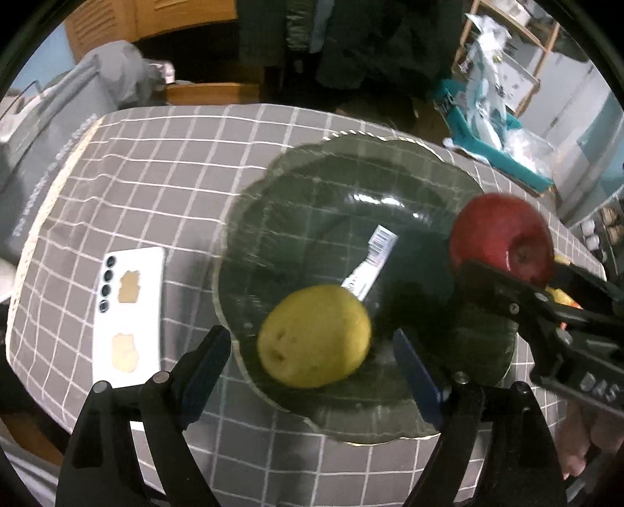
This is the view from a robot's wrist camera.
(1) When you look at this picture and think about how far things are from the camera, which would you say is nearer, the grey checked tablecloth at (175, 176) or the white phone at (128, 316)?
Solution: the white phone
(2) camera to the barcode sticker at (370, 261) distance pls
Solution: 8.0 in
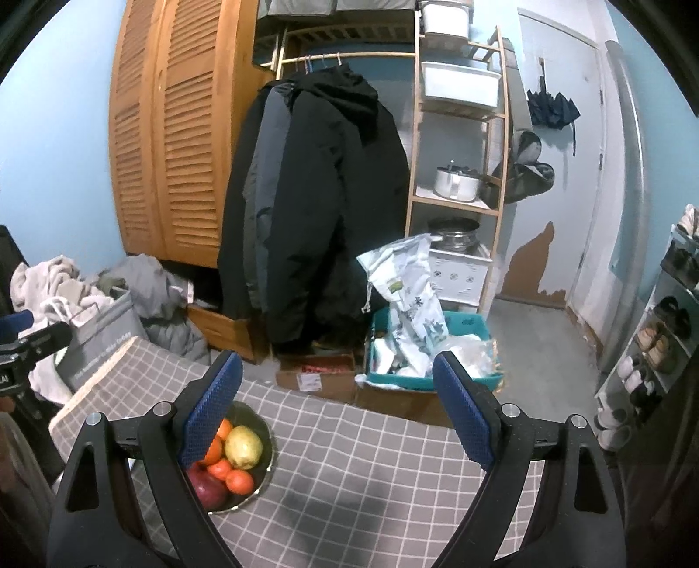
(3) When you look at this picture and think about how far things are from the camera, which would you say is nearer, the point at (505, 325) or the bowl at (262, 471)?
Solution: the bowl at (262, 471)
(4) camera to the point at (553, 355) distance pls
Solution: 41.8 in
